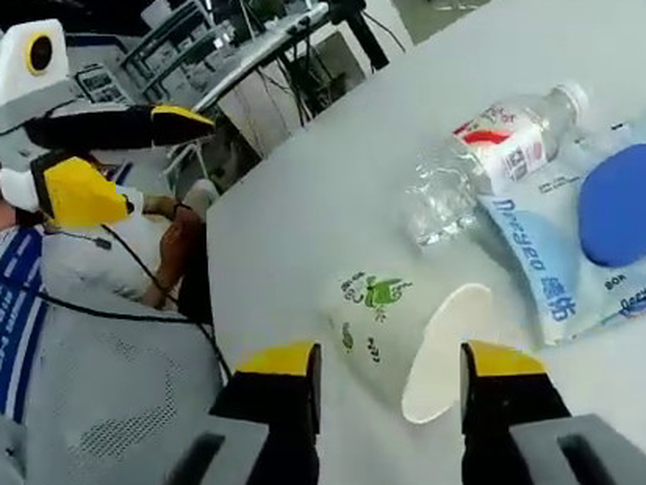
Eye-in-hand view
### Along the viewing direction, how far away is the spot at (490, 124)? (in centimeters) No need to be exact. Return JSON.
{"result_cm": 19}

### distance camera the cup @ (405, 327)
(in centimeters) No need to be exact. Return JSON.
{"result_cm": 13}

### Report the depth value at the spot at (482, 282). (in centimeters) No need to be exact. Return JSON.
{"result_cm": 19}

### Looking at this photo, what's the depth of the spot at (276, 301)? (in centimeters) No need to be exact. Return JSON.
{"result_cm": 30}

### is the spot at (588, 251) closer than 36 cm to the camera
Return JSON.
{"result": true}

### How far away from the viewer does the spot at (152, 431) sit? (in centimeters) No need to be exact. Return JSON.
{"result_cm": 21}

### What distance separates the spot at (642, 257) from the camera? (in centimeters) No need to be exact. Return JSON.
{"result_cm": 12}

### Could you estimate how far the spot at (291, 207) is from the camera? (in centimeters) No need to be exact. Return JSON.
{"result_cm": 38}

